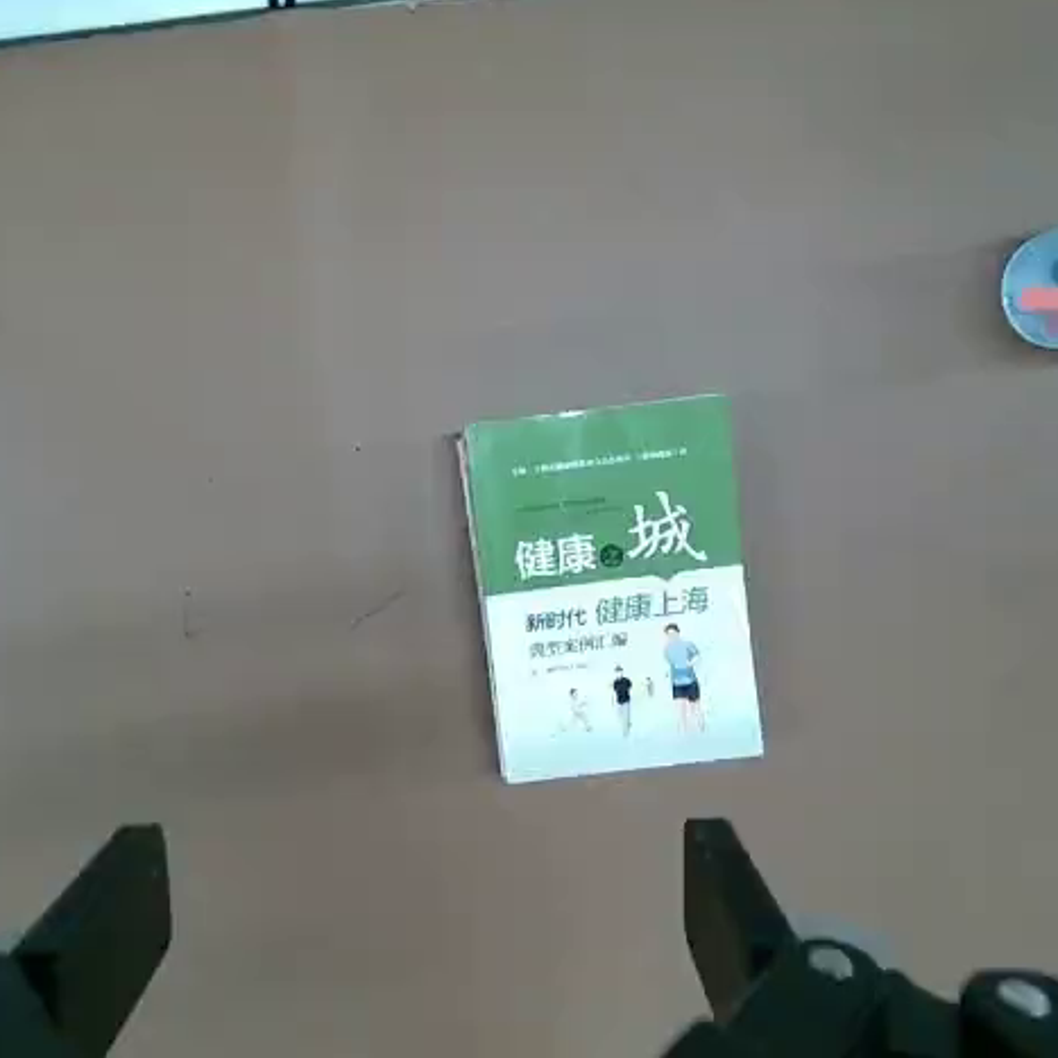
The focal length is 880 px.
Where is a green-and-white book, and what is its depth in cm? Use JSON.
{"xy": [610, 585], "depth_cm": 57.9}
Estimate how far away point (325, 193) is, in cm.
60.6
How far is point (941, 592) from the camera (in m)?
0.63
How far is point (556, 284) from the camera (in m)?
0.61
